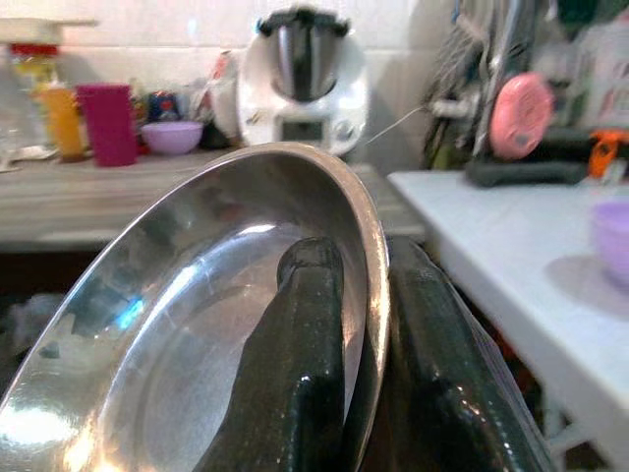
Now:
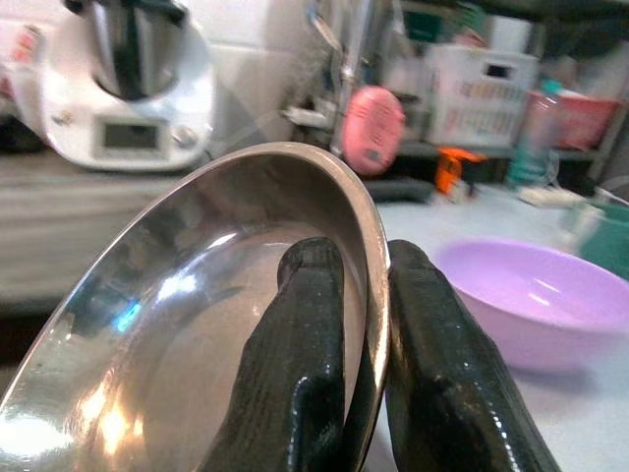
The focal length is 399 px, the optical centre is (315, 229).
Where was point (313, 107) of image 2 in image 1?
[454, 100]
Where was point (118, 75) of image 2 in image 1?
[293, 82]
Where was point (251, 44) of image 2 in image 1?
[396, 47]
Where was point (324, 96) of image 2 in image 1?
[467, 89]
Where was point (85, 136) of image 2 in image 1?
[267, 132]
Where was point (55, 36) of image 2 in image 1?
[245, 56]
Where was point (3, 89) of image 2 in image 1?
[205, 101]
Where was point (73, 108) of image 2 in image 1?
[259, 111]
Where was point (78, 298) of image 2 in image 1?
moved
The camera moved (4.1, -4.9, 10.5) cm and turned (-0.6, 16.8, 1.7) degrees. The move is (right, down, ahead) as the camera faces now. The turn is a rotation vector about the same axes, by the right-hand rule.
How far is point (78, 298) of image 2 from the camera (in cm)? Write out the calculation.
Same point in image 1: it moved, so can't triangulate
Estimated depth ≈ 17.9 cm
